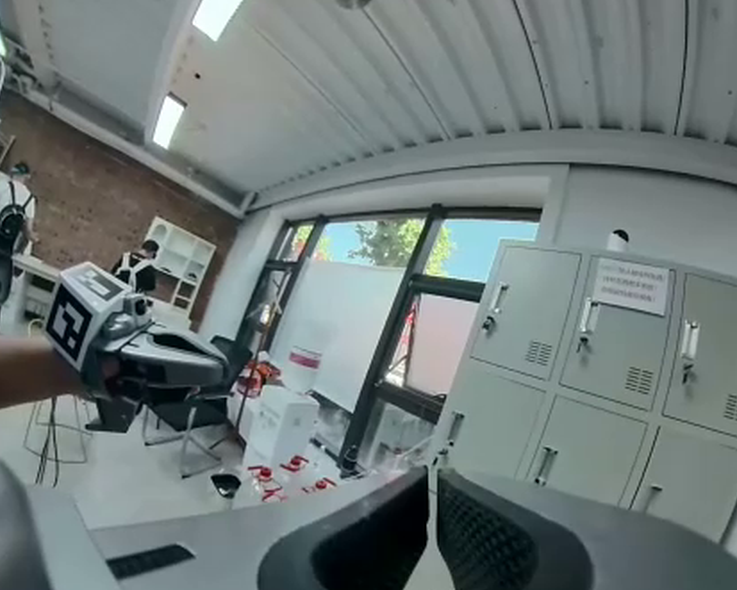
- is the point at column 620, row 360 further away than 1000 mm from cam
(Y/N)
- N
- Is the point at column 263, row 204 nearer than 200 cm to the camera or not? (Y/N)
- N
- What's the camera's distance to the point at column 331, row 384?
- 243.6 cm
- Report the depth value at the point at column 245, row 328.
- 406.0 cm
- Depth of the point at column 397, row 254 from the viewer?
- 251.5 cm
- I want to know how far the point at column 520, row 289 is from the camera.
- 81.0 cm
